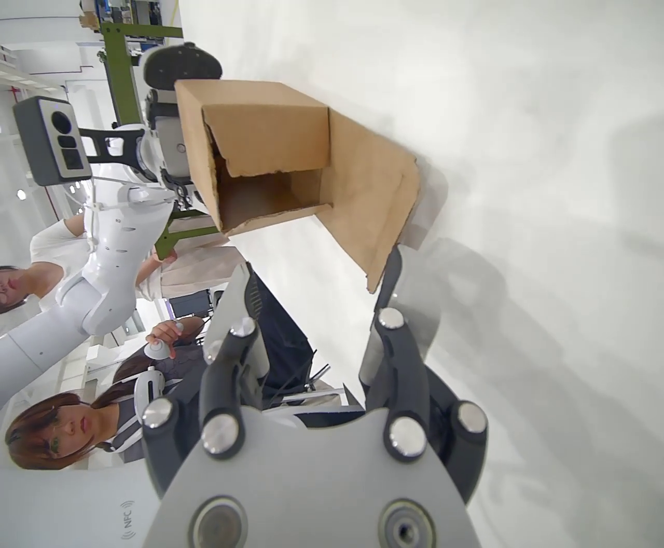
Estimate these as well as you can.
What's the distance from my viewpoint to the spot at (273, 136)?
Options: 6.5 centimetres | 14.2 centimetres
14.2 centimetres
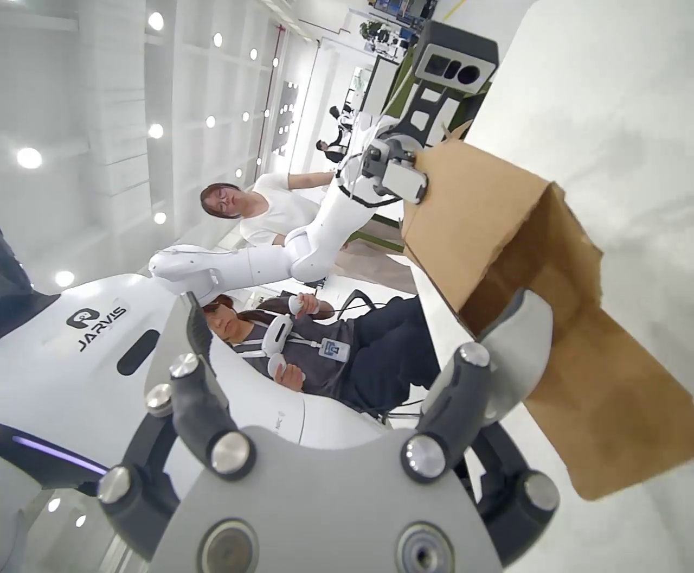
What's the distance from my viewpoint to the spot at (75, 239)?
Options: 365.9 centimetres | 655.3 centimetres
365.9 centimetres
